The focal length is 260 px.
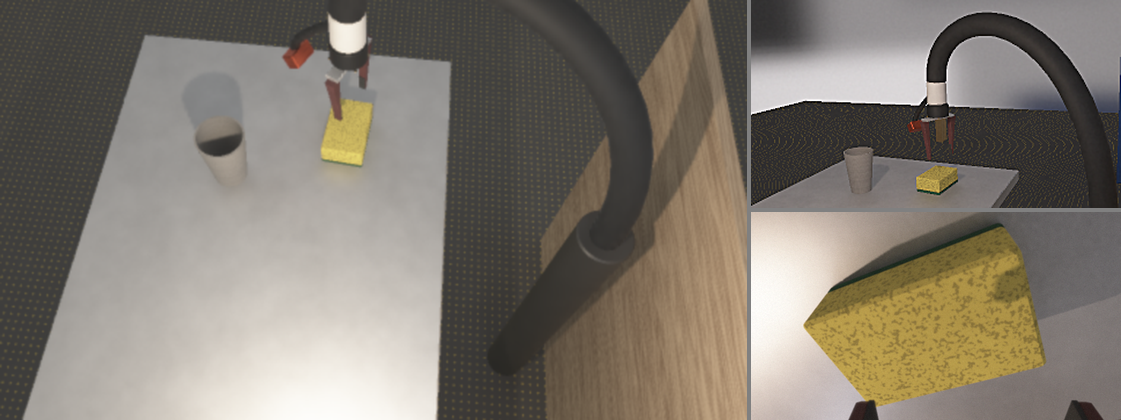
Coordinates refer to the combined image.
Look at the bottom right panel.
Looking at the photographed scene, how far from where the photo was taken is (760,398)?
0.21 meters

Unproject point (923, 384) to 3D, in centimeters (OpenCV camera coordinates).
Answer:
(-0.7, 3.7, 13.9)

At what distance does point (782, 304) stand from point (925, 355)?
97 millimetres

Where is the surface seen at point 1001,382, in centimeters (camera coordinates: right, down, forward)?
(4.8, 4.9, 19.1)

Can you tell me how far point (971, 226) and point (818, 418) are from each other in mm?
203

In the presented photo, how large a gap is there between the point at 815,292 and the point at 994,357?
10.8cm

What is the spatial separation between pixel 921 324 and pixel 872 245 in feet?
0.17

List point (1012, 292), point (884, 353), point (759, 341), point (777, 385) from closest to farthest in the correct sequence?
point (1012, 292) < point (884, 353) < point (759, 341) < point (777, 385)

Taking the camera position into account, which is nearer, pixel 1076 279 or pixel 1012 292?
pixel 1012 292

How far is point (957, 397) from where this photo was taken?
201 millimetres

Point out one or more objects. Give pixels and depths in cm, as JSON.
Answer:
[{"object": "sponge", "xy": [933, 320], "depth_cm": 11.5}]

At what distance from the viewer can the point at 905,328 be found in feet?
0.39

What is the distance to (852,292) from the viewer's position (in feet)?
0.42

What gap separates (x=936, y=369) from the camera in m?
0.13

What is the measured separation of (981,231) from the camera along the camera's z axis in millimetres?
125

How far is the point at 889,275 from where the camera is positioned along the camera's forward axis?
12.7 centimetres

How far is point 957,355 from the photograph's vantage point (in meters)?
0.13

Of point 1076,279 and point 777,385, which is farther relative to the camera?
point 777,385
